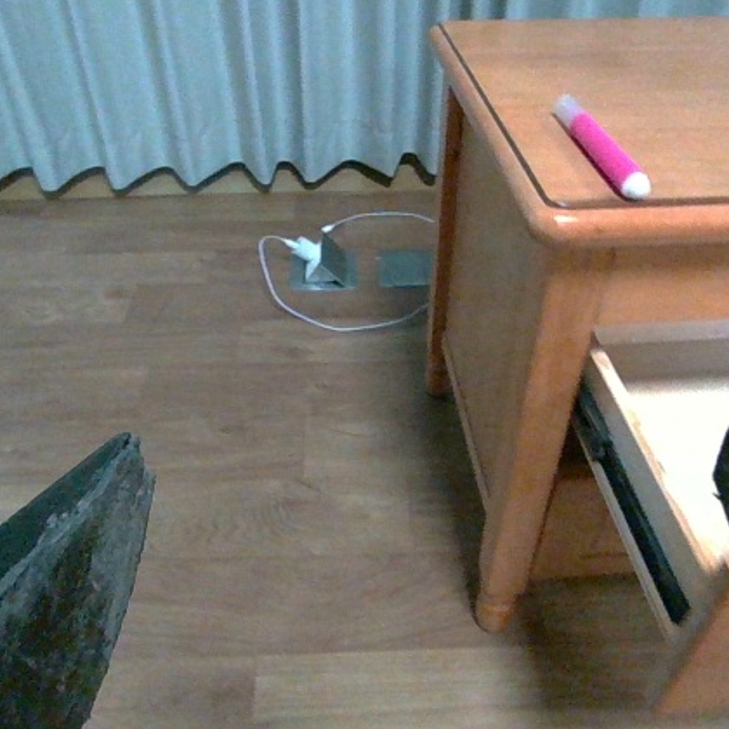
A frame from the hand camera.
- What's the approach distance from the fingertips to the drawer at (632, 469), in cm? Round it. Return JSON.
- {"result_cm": 24}
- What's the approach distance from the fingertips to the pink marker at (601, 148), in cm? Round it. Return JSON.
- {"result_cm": 34}
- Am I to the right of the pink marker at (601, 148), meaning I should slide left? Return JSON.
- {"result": false}
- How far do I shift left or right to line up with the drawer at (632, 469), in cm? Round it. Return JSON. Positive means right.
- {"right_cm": 16}
